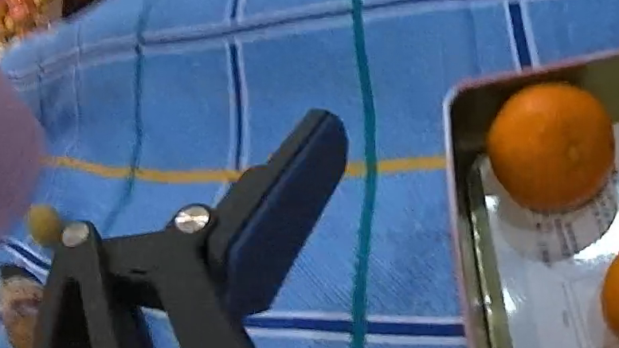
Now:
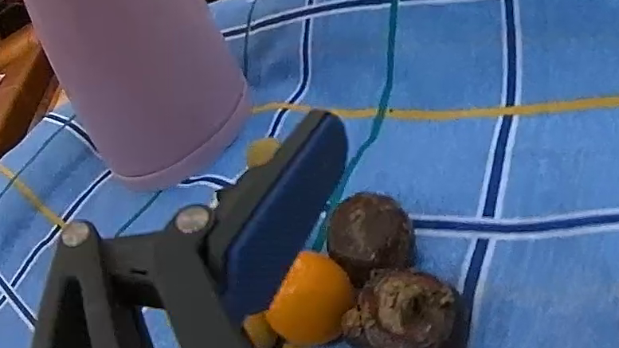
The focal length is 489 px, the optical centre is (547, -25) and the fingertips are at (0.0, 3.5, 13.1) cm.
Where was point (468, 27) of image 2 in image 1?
[199, 77]
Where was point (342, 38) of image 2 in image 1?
[100, 86]
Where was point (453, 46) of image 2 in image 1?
[188, 98]
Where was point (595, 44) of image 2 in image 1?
[321, 97]
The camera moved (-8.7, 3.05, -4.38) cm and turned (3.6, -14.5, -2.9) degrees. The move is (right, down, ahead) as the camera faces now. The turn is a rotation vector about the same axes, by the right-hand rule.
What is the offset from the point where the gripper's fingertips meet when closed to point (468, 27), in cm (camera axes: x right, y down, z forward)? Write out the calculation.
Match in image 1: (199, 77)
Lens distortion: too large to triangulate
Depth by eye ~ 29.7 cm
Right of the camera = (x - centre x) * depth / focal length = (468 - 547) * 29.7 / 489 = -4.8 cm
Down from the camera = (y - centre y) * depth / focal length = (27 - (-25)) * 29.7 / 489 = 3.2 cm
Offset = (right, down, depth) - fingertips = (-4.8, 3.2, 29.7) - (0.0, 3.5, 13.1) = (-4.8, -0.3, 16.6) cm
Between the fingers? no
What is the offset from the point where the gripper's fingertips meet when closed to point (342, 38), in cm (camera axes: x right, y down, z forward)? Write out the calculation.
Match in image 1: (100, 86)
Lens distortion: too large to triangulate
Depth by eye ~ 31.1 cm
Right of the camera ~ -13.9 cm
Down from the camera ~ 4.3 cm
Offset = (right, down, depth) - fingertips = (-13.9, 4.3, 31.1) - (0.0, 3.5, 13.1) = (-13.9, 0.8, 18.0) cm
Between the fingers? no
